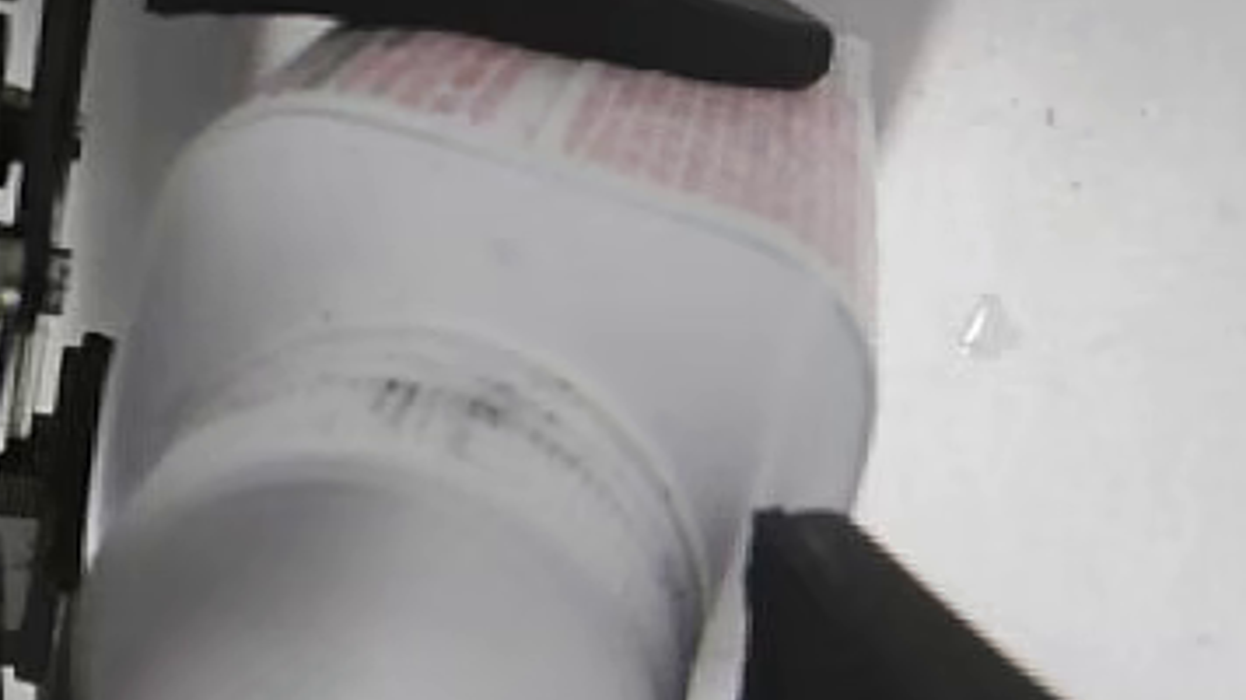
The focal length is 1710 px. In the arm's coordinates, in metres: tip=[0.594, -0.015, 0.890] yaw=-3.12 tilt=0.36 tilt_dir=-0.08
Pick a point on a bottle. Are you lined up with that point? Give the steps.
Bottle: pixel (498, 323)
Going straight down, the gripper lands at: (377, 646)
Gap right in the picture ≈ 0.009 m
Gap up in the picture ≈ 0.026 m
Picture right, in the arm's axes = (cos(yaw), sin(yaw)) = (cos(-3.12), sin(-3.12)) = (-1.000, -0.022)
Picture up, in the arm's axes = (-sin(yaw), cos(yaw)) = (0.022, -1.000)
Move = gap right × picture right + gap up × picture up = 0.009 × (-1.000, -0.022) + 0.026 × (0.022, -1.000) = (-0.008, -0.026) m
New position = tip + move = (0.594, -0.015) + (-0.008, -0.026) = (0.586, -0.041) m
Distance to move = √((-0.008)² + (-0.026)²) = 0.027 m
Lined up (within 0.02 m)? 0.027 ≥ 0.02, so no
